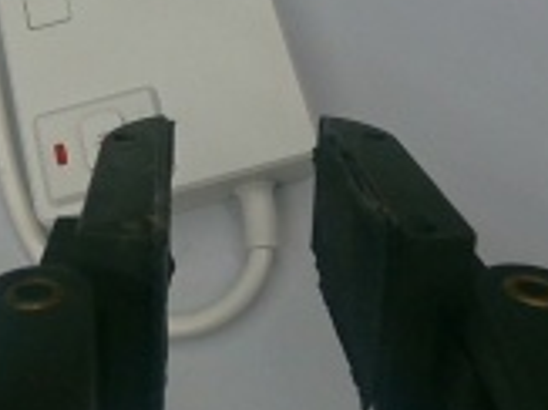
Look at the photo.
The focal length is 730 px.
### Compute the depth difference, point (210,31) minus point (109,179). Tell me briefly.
Approximately 129 mm.

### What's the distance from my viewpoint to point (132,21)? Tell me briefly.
Looks like 220 mm.

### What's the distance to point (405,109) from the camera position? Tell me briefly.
242 mm from the camera.

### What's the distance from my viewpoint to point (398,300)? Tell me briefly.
81 mm, roughly.

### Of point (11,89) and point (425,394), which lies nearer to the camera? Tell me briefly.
Point (425,394), I think.

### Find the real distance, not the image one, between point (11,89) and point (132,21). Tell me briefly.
My estimate is 43 mm.

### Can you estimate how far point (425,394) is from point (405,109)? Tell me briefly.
That's roughly 168 mm.

